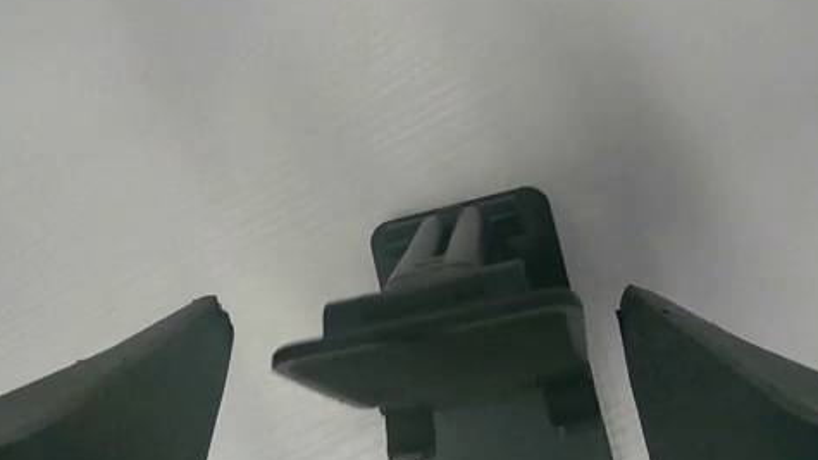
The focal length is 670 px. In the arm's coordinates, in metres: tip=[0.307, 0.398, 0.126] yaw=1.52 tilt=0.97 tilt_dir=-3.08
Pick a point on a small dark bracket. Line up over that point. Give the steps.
Small dark bracket: pixel (503, 438)
Spot straight below the gripper: (424, 310)
Error right in the image ≈ 0.011 m
Error up in the image ≈ -0.052 m
Image right, in the arm's axes = (cos(yaw), sin(yaw)) = (cos(1.52), sin(1.52)) = (0.051, 0.999)
Image up, in the arm's axes = (-sin(yaw), cos(yaw)) = (-0.999, 0.051)
Move = error right · image right + error up · image up = 0.011 · (0.051, 0.999) + (-0.052) · (-0.999, 0.051) = (0.053, 0.008) m
New position = tip + move = (0.307, 0.398) + (0.053, 0.008) = (0.360, 0.406) m
Distance to move = √(0.053² + 0.008²) = 0.054 m
Lined up to begin with (within 0.02 m)? 0.054 ≥ 0.02, so no
